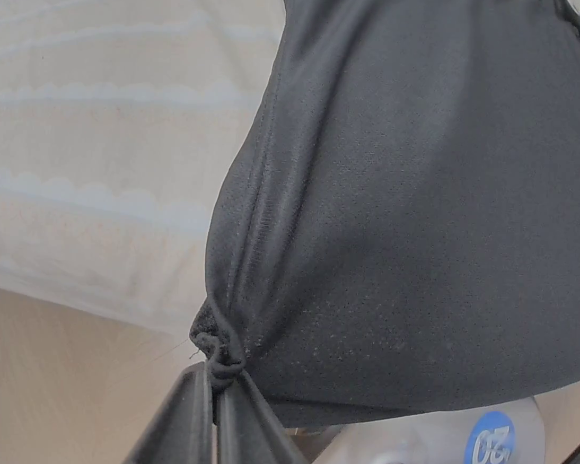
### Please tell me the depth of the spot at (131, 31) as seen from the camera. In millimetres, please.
That's 167 millimetres.

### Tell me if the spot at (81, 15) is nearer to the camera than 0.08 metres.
no

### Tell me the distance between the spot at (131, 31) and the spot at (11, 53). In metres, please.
That's roughly 0.150 metres.

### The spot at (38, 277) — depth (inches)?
The camera is 5.6 inches from the spot at (38, 277).

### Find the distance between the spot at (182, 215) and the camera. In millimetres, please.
Estimated at 132 millimetres.

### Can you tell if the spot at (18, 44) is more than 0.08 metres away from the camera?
yes

